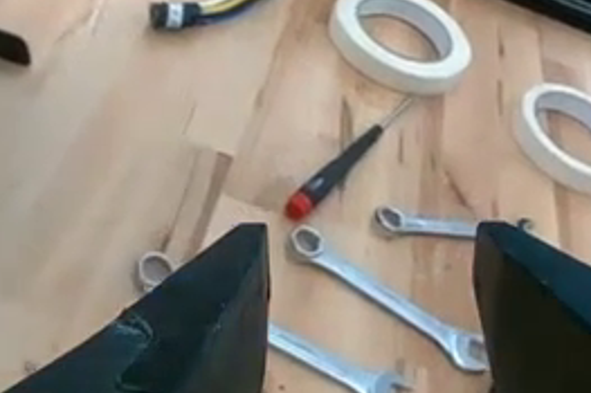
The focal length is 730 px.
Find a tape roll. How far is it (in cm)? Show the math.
Position in the image: (412, 75)
Endpoints: (336, 7), (463, 70)
Size in the image = sqrt((463 - 336)**2 + (70 - 7)**2) = 142 px
Physical size ~ 10.9 cm
Distance = focal length * physical size / size in the image = 730 * 10.9 / 142 = 56.0 cm
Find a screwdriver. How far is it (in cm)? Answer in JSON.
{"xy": [322, 183], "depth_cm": 43.9}
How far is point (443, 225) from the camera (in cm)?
45.6
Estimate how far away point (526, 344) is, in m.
0.087
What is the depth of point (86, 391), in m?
0.061
